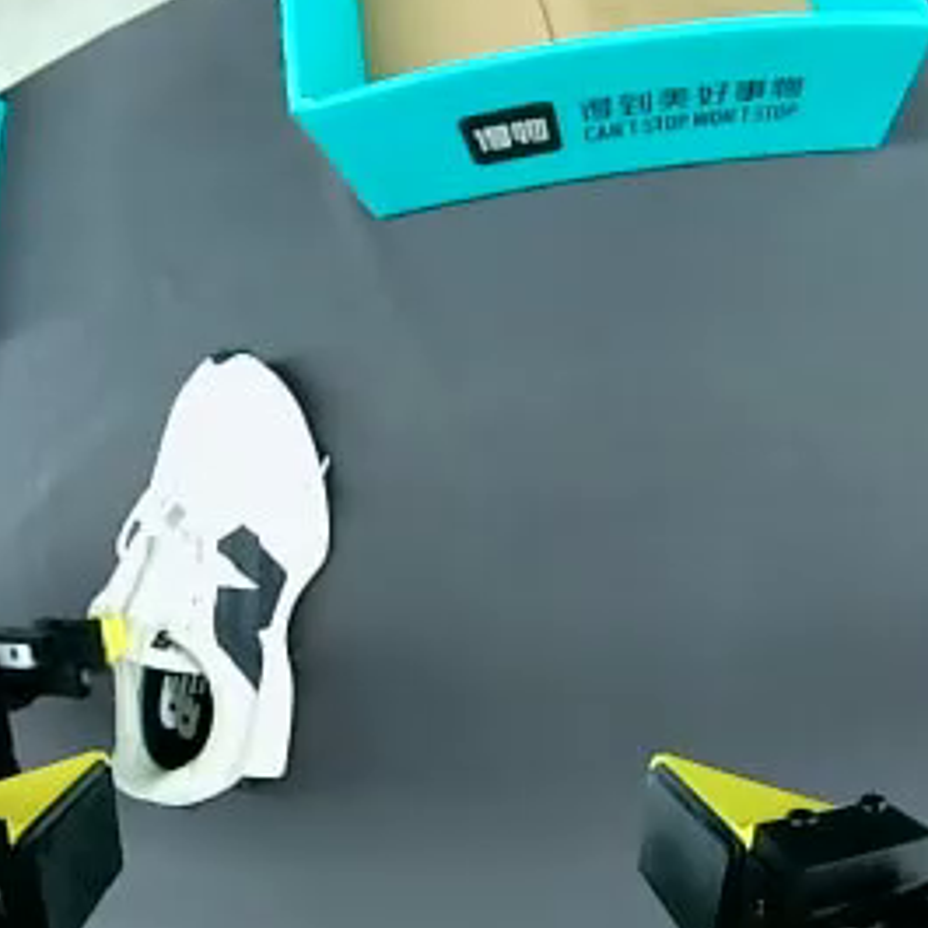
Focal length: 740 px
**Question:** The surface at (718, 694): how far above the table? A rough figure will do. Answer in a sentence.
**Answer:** Its height is 0 inches.

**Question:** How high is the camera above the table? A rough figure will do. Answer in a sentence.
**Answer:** The camera is at 18 inches.

